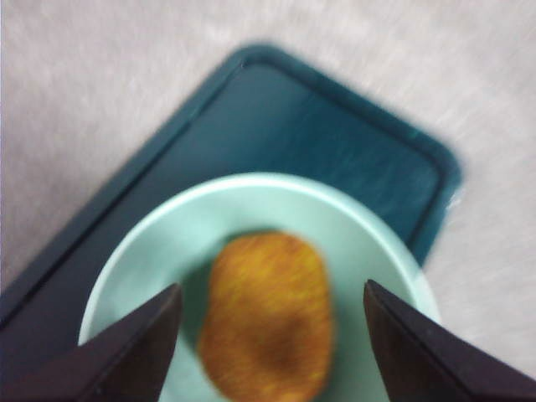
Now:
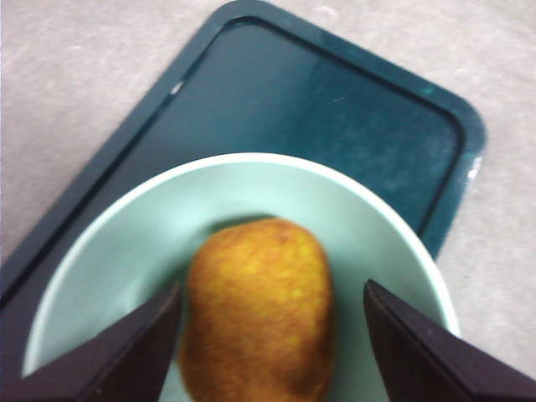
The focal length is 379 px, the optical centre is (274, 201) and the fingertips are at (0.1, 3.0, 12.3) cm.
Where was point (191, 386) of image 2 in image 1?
[211, 368]
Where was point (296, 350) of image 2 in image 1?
[301, 342]
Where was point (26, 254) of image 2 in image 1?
[57, 249]
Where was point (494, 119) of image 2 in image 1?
[468, 163]
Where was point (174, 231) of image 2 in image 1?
[197, 238]
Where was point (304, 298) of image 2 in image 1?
[308, 299]
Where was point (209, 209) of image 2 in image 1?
[226, 222]
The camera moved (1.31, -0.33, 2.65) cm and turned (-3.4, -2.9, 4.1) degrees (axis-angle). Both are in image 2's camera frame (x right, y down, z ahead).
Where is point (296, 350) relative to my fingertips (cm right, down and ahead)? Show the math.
In image 1: (301, 342)
Lens distortion: small
With the camera's turn undone = (301, 342) rotated by (3.4, 2.9, -4.1) degrees = (329, 315)
Disparity in y = 315 − 350 = -35 px
Pixels from centre = 315 − 201 = 114 px
Depth = (focal length × move down − pixels from centre × move ahead) / disparity = (379 × (-0.33) − 114 × 2.65) / (-35) = (-125.07 − 302.1) / (-35) = -427.17 / (-35) = 12.2 cm
Right of the camera = (x − centre x) × depth / focal length = (296 − 274) × 12.2 / 379 = 0.7 cm
Down from the camera = (y − centre y) × depth / focal length = (350 − 201) × 12.2 / 379 = 4.8 cm
From the fingertips = (right, down, depth) − fingertips = (0.7, 4.8, 12.2) − (0.1, 3.0, 12.3) = (0.6, 1.8, -0.1) cm
Would the fingertips close on that exact spot? maybe
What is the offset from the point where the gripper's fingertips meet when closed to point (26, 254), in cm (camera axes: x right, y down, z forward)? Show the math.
In image 1: (57, 249)
Lens distortion: small
With the camera's turn undone = (57, 249) rotated by (3.4, 2.9, -4.1) degrees = (86, 240)
Disparity in x = 86 − 26 = 60 px
Pixels from centre = 86 − 274 = -188 px
Depth = (focal length × move right − pixels from centre × move ahead) / disparity = (379 × 1.31 − (-188) × 2.65) / 60 = (496.49 − (-498.2)) / 60 = 994.69 / 60 = 16.6 cm
Right of the camera = (x − centre x) × depth / focal length = (26 − 274) × 16.6 / 379 = -10.9 cm
Down from the camera = (y − centre y) × depth / focal length = (254 − 201) × 16.6 / 379 = 2.3 cm
From the fingertips = (right, down, depth) − fingertips = (-10.9, 2.3, 16.6) − (0.1, 3.0, 12.3) = (-11.0, -0.7, 4.3) cm
Would the fingertips close on that exact spot? no
